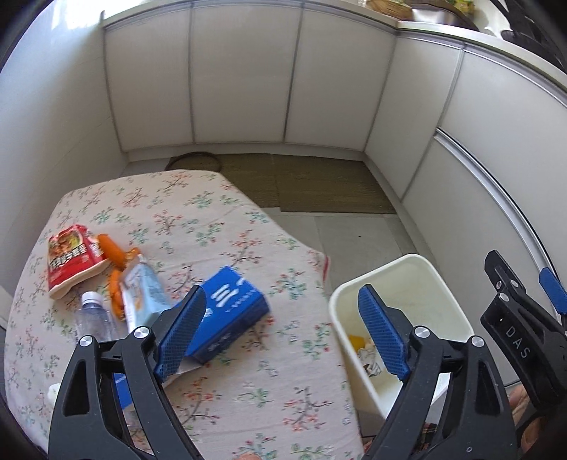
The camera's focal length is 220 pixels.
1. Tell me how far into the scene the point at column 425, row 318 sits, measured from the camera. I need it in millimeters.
Around 330mm.
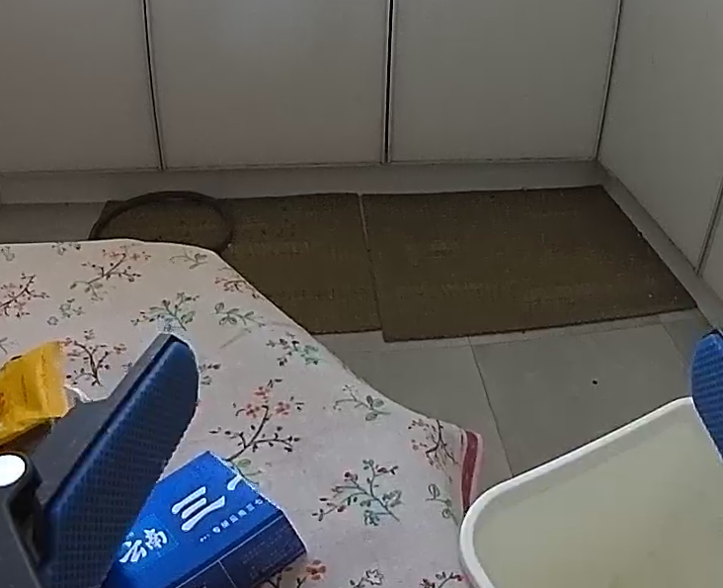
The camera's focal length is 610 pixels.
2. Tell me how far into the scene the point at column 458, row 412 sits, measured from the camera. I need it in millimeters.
Around 720mm.
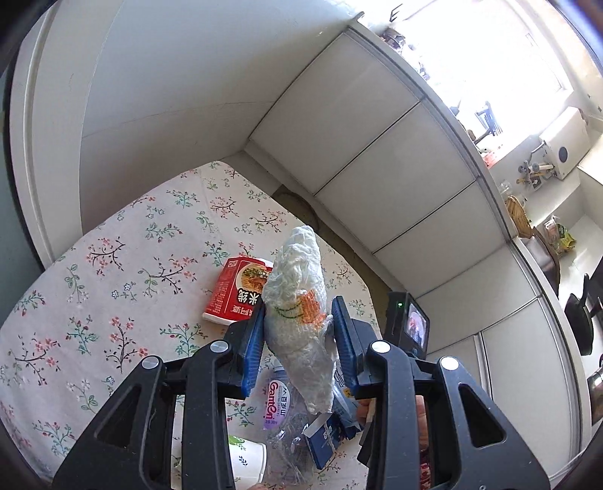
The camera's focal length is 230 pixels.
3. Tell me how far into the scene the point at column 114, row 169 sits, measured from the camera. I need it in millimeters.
Around 325mm.
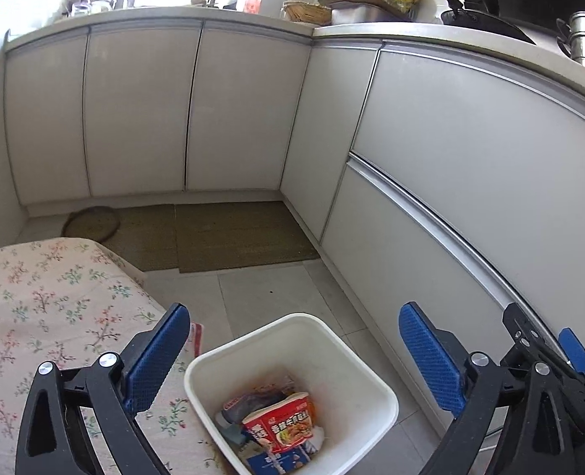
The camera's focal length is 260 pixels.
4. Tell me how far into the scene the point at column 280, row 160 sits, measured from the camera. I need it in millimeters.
Around 1011mm.
